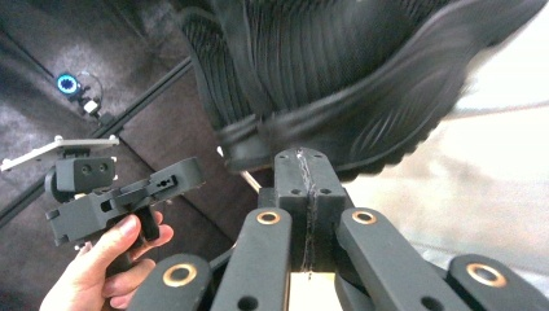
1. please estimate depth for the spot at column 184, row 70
Estimated at 47.3 inches.
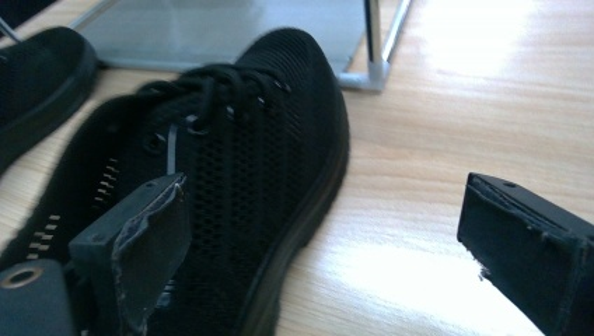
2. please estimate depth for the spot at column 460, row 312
Estimated at 5.6 inches.
